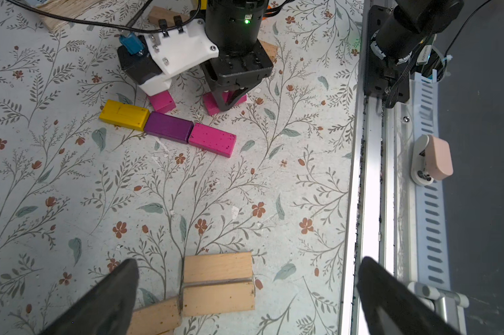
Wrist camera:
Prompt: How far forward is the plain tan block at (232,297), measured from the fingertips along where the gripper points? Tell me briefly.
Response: Estimated 8 cm.

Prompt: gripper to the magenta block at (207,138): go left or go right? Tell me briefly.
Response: Left, I think.

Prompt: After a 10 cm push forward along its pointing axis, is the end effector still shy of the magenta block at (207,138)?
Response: Yes

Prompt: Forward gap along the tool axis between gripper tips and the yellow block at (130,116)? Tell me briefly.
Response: 22 cm in the pointing direction.

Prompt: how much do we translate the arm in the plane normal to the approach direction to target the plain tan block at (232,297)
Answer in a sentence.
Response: Move 2 cm to the left and 16 cm down.

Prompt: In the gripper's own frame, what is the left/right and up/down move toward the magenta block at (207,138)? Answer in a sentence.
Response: The sideways and vertical offset from the gripper's axis to the magenta block at (207,138) is 5 cm to the left and 4 cm down.

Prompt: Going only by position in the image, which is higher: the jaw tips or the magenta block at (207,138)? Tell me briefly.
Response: In the image, the magenta block at (207,138) appears higher than the jaw tips.

